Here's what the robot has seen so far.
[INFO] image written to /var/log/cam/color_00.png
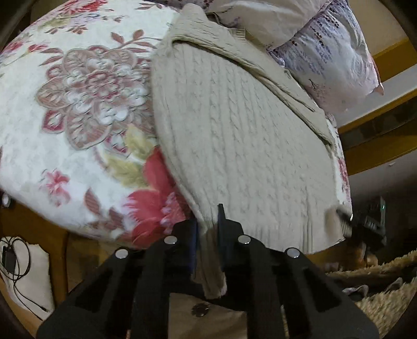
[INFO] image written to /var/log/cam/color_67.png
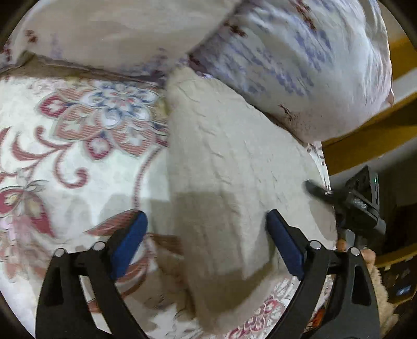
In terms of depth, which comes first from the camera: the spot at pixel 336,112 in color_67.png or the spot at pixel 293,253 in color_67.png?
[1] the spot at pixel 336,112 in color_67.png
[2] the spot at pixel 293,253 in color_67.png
2
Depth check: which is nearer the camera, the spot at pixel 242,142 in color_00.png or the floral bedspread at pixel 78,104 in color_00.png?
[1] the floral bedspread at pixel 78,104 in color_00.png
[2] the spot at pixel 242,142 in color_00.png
1
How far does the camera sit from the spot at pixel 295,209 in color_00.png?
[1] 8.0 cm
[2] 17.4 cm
2
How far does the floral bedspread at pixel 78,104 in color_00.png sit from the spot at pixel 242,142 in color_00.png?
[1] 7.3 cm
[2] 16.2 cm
2
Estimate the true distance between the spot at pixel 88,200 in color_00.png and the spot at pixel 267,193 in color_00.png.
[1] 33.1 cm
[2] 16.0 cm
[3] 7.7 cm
2
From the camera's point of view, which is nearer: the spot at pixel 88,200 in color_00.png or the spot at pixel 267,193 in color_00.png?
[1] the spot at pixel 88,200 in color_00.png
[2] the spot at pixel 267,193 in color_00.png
1
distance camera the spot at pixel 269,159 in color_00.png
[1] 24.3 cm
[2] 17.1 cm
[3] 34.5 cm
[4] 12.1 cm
2
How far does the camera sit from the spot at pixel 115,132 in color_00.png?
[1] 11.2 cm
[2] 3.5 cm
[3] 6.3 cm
1
